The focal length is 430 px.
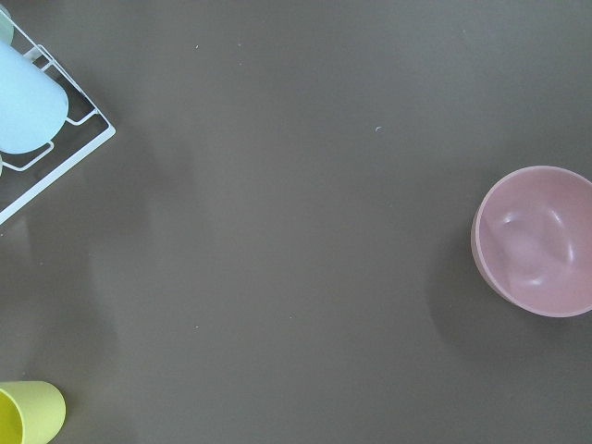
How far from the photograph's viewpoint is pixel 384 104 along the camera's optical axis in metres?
0.459

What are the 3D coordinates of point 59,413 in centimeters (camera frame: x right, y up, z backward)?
(-21.2, -16.9, -38.4)

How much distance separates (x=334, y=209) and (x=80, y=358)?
0.283 meters

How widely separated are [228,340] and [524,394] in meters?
0.285

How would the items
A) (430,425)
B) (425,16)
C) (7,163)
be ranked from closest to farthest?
1. (430,425)
2. (7,163)
3. (425,16)

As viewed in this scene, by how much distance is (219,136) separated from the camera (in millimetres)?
450

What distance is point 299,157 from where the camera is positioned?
0.447 metres

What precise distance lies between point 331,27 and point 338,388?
0.380m

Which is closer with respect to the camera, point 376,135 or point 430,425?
point 430,425

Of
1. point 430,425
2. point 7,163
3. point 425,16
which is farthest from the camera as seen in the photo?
point 425,16

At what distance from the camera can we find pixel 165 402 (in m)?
0.400

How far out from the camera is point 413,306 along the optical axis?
0.420m

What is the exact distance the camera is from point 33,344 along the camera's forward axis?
40.8 cm

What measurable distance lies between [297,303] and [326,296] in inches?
1.14

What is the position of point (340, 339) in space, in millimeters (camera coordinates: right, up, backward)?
(43, -110, -413)

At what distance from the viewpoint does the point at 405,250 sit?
1.411 ft

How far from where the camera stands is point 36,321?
16.24 inches

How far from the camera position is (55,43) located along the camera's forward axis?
0.468 metres

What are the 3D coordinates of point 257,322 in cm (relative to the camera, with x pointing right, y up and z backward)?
(-3.7, -9.4, -41.5)

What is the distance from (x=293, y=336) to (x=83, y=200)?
25.1cm

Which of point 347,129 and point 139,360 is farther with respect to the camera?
point 347,129

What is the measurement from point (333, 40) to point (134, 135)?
0.779 feet
